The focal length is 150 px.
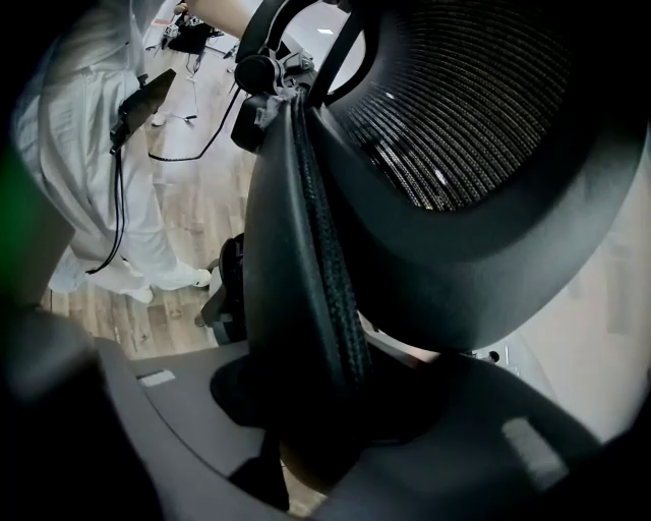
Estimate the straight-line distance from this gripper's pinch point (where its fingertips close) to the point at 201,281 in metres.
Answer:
0.976

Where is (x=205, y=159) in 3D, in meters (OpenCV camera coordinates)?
(-1.086, -0.898, 1.035)

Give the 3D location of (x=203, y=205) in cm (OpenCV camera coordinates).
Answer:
(-90.1, -39.4, 92.6)

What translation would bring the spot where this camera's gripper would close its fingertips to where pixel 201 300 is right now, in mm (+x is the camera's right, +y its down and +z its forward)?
(-711, 192, 625)

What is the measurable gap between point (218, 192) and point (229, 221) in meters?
0.284

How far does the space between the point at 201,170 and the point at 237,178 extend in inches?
12.96

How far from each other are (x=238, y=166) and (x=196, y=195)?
1.957 feet

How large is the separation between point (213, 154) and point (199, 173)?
1.085ft

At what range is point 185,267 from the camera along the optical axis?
28.24 inches

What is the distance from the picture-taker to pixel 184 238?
2.514ft

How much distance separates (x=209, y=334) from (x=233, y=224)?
0.781m

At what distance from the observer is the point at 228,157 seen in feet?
4.006

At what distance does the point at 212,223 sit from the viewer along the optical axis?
0.937 metres

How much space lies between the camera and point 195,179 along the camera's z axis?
92.3cm

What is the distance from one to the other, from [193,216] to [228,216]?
258mm

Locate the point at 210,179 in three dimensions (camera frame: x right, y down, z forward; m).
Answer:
(-0.967, -0.657, 1.019)

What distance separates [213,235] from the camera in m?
0.916

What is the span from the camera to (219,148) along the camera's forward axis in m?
1.173

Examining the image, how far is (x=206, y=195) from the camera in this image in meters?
0.964

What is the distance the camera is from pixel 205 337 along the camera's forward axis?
66.9 centimetres
